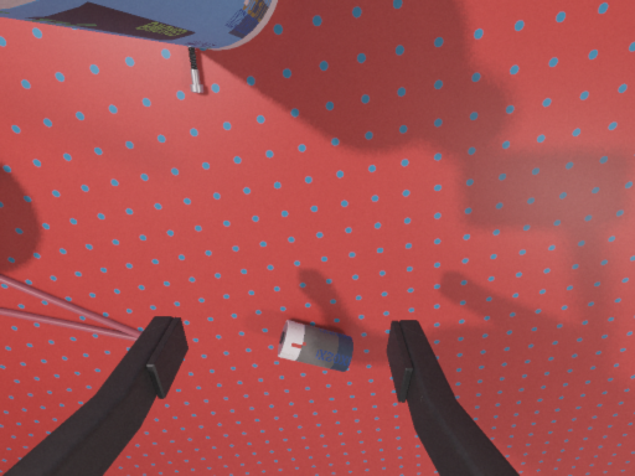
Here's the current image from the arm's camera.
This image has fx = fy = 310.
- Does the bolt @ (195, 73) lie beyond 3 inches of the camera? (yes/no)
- Yes
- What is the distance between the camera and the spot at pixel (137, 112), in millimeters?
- About 163 millimeters
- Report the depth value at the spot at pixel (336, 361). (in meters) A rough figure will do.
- About 0.22 meters
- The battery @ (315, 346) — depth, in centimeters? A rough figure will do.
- About 22 centimeters
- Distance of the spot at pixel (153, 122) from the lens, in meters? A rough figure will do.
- About 0.17 meters
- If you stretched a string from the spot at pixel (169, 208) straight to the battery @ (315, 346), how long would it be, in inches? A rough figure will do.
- About 5 inches
